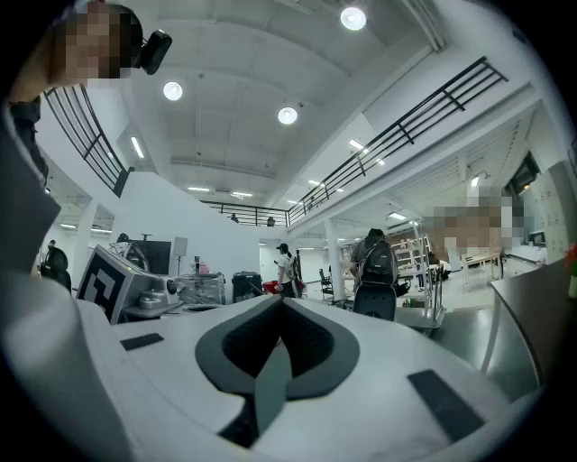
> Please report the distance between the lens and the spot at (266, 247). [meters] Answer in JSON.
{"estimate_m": 5.555}
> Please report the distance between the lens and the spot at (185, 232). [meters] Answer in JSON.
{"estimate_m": 2.521}
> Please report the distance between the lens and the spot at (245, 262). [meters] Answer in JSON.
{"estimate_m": 3.219}
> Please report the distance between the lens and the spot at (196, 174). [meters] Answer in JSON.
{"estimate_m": 6.015}
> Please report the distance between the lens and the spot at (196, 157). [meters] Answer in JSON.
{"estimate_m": 5.092}
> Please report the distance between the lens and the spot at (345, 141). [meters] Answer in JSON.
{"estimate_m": 4.499}
